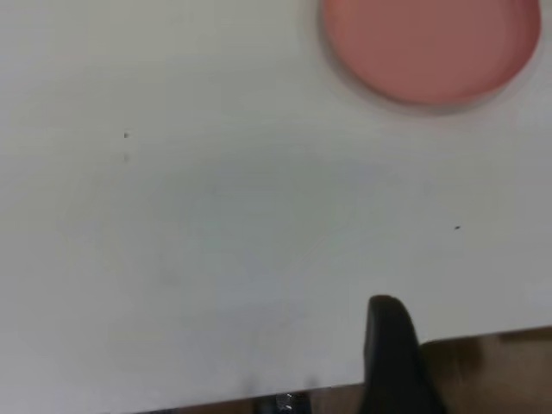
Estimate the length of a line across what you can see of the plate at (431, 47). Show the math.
Real size ≈ 17.5 cm
Edge pixels: (334, 52), (533, 52)
Size in pixels = 533 - 334 = 199 px
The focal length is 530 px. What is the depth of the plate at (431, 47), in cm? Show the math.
Depth = focal length * real size / size in pixels = 530 * 17.5 / 199 = 46.6 cm
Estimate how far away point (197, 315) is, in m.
0.386
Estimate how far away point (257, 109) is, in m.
0.438
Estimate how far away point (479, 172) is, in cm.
42.8
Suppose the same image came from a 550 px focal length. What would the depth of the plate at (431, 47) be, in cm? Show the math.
Depth = focal length * real size / size in pixels = 550 * 17.5 / 199 = 48.4 cm
